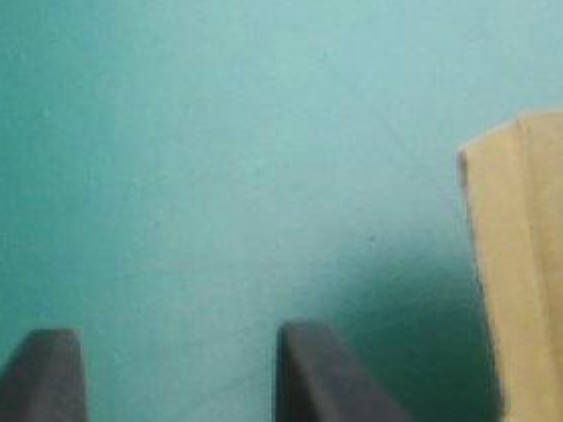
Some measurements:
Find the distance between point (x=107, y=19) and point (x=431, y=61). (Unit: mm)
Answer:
139 mm
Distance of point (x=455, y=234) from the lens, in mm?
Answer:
408 mm
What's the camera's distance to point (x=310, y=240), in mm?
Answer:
400 mm
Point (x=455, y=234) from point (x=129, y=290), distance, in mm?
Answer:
131 mm
